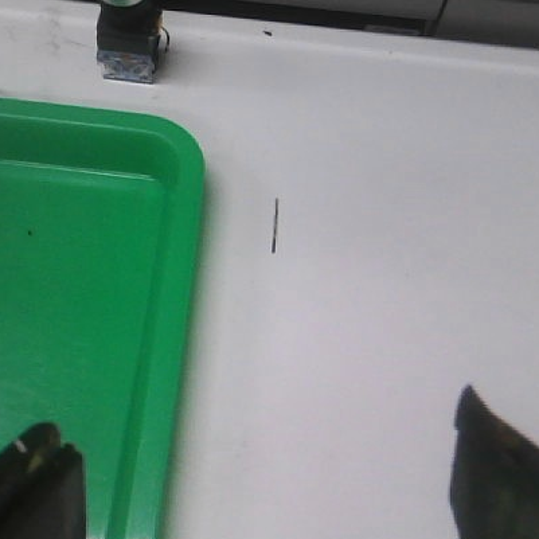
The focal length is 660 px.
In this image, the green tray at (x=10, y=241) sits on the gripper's left.
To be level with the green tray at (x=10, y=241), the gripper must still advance 25 centimeters.
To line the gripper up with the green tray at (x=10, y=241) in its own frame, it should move 14 centimeters to the left and 3 centimeters down.
